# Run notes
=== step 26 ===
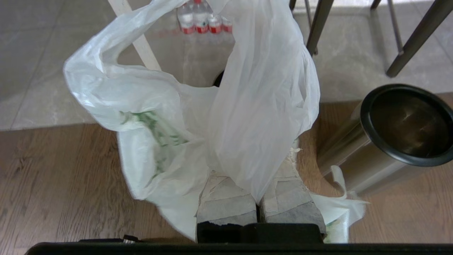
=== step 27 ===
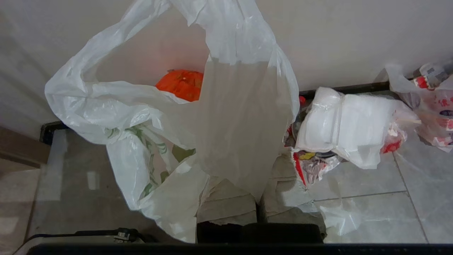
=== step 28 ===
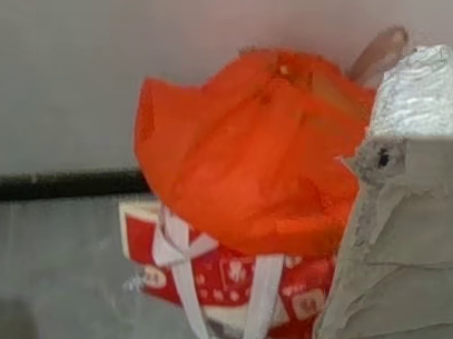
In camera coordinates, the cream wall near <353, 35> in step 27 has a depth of 58 centimetres.
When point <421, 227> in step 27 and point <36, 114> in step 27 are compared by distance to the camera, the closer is point <421, 227> in step 27.
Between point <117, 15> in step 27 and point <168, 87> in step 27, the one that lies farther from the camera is point <168, 87> in step 27.
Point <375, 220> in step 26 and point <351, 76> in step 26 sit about 57 centimetres from each other.
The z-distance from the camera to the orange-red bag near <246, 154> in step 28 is 62 centimetres.
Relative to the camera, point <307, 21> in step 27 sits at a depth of 53 centimetres.
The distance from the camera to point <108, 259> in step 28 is 95 centimetres.
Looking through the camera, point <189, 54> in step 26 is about 106 centimetres away.
